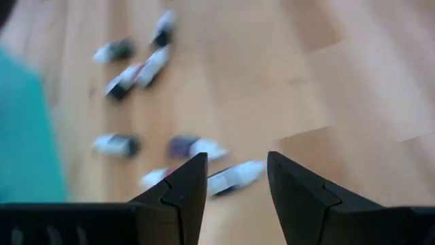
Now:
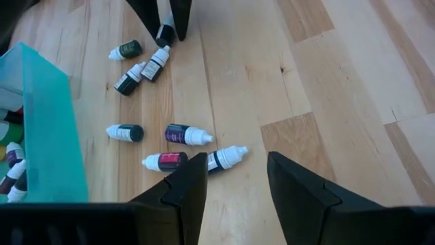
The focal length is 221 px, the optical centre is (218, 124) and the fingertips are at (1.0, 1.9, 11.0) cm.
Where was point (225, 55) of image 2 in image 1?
[231, 63]
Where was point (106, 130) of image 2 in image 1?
[94, 143]
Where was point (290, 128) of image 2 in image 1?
[308, 142]
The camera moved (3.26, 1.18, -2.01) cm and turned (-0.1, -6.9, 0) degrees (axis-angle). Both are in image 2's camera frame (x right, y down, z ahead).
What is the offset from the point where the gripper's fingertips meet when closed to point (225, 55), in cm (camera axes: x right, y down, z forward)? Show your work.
Match in image 1: (231, 63)
Lens distortion: small
Without the rotation = (231, 63) rotated by (0.1, 6.9, 0) degrees = (258, 62)
Shift in x = 258 − 225 = 33 px
Pixels from centre = 258 − 218 = 40 px
Depth = (focal length × move right − pixels from centre × move ahead) / shift = (221 × 3.26 − 40 × (-2.01)) / 33 = (720.46 − (-80.4)) / 33 = 800.86 / 33 = 24.3 cm
Right of the camera = (x − centre x) × depth / focal length = (225 − 218) × 24.3 / 221 = 0.8 cm
Down from the camera = (y − centre y) × depth / focal length = (55 − 124) × 24.3 / 221 = -7.6 cm
From the fingertips = (right, down, depth) − fingertips = (0.8, -7.6, 24.3) − (1.0, 1.9, 11.0) = (-0.2, -9.5, 13.3) cm
If I closed now, would that point be between the fingertips? no
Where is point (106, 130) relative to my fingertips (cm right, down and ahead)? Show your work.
Match in image 1: (94, 143)
Lens distortion: small
Without the rotation = (94, 143) rotated by (0.1, 6.9, 0) degrees = (127, 142)
Shift in x = 127 − 106 = 21 px
Pixels from centre = 127 − 218 = -91 px
Depth = (focal length × move right − pixels from centre × move ahead) / shift = (221 × 3.26 − (-91) × (-2.01)) / 21 = (720.46 − 182.91) / 21 = 537.55 / 21 = 25.6 cm
Right of the camera ≈ -13.1 cm
Down from the camera ≈ 0.6 cm
From the fingertips = (right, down, depth) − fingertips = (-13.1, 0.6, 25.6) − (1.0, 1.9, 11.0) = (-14.1, -1.3, 14.6) cm
If I closed now, would that point be between the fingertips? no
